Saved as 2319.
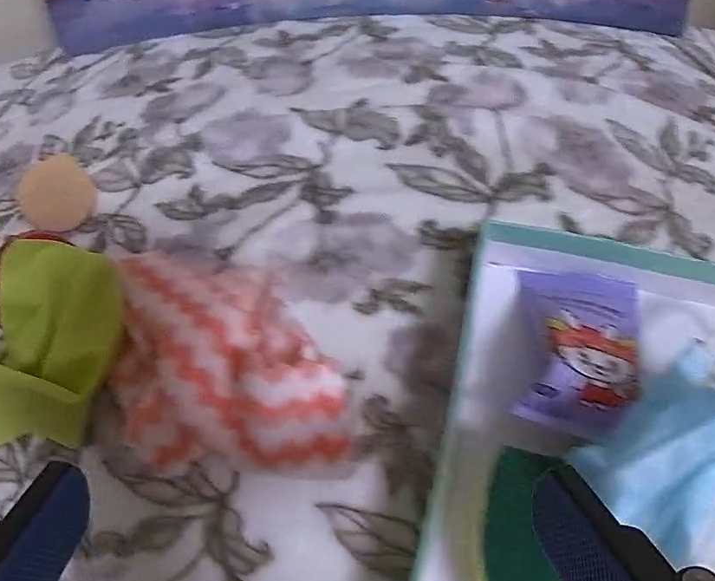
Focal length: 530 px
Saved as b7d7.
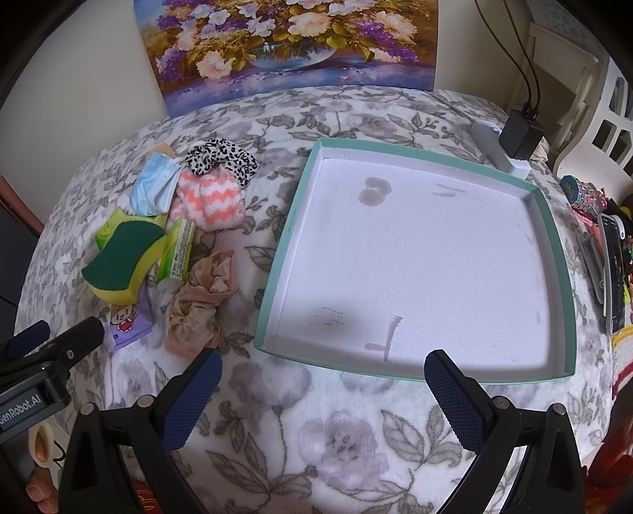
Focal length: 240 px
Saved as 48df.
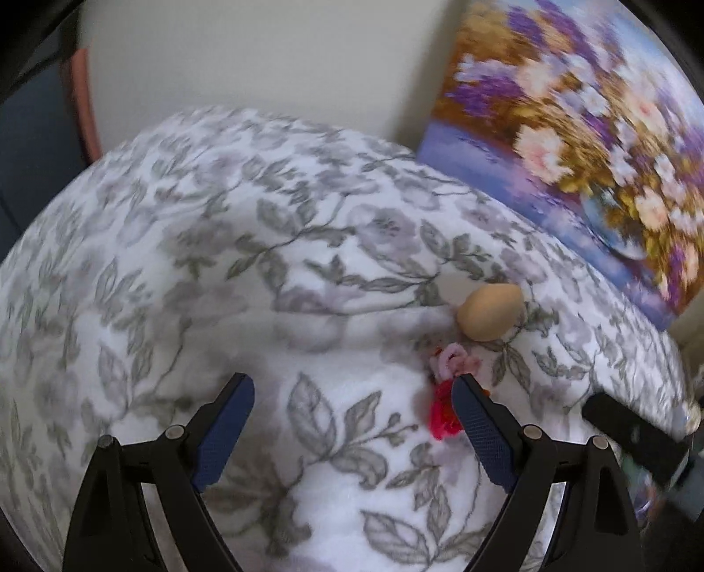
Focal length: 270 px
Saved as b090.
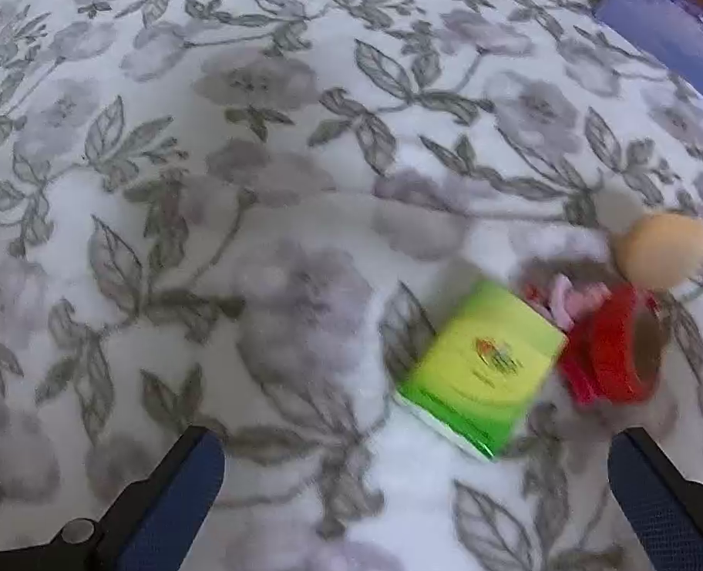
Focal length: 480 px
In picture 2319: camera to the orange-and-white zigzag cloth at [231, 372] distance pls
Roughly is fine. 8 in
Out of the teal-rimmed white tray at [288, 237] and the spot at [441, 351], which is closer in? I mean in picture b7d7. the spot at [441, 351]
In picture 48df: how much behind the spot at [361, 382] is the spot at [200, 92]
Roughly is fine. 10 in
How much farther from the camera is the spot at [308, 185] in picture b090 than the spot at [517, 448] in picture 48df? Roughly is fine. 7 in
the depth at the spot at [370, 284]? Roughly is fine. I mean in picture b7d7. 8 in
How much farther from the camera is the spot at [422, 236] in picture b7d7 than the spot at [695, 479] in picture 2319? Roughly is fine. 3 in
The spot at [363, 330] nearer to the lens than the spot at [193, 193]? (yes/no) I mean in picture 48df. yes
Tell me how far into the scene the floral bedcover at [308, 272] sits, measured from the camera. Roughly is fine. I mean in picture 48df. 8 in
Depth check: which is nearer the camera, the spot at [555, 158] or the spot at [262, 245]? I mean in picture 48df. the spot at [262, 245]
